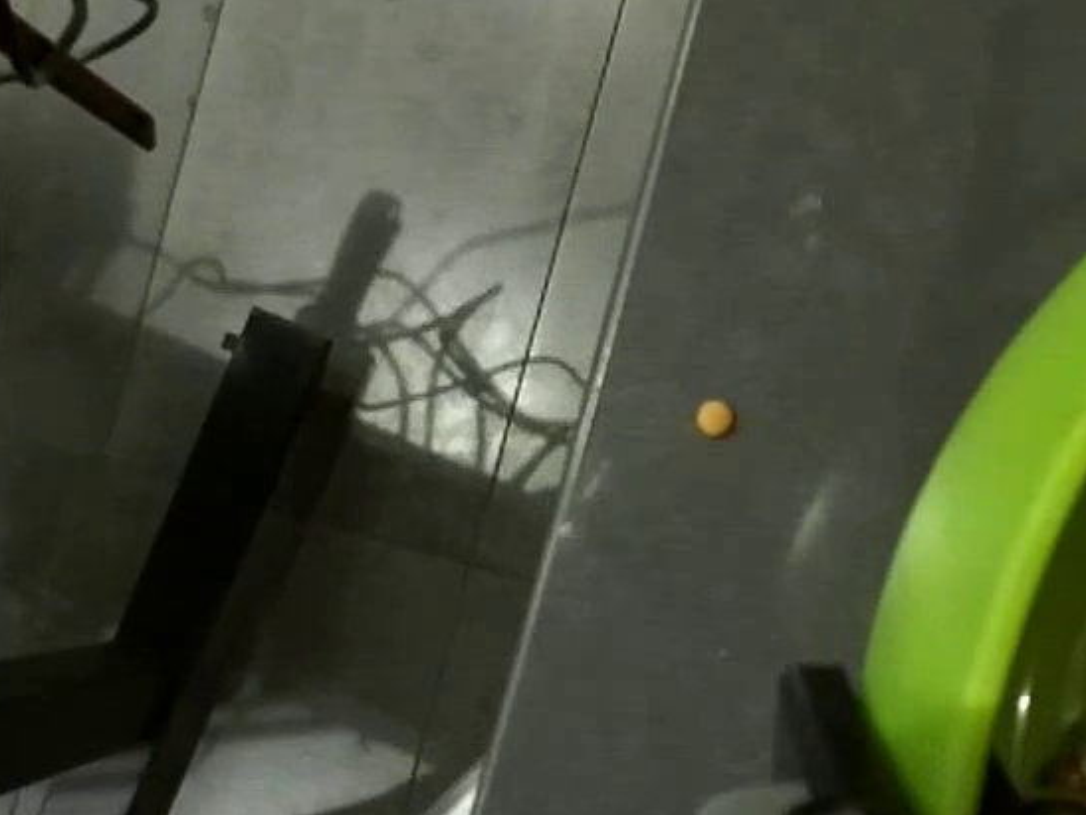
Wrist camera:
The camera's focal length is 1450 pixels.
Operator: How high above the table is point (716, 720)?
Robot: Approx. 0.000 m.
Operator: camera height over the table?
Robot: Approx. 0.251 m.
